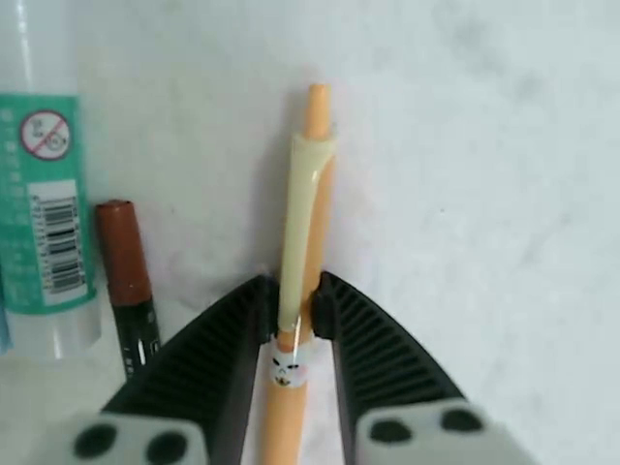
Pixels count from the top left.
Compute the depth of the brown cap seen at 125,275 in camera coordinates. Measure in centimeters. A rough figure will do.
12
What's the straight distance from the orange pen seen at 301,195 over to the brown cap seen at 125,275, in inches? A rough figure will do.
2
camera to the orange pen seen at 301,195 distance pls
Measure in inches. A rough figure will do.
5
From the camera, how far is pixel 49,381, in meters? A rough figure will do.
0.14
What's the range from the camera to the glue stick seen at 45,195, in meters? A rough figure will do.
0.09
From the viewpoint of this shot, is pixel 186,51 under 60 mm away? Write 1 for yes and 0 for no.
0
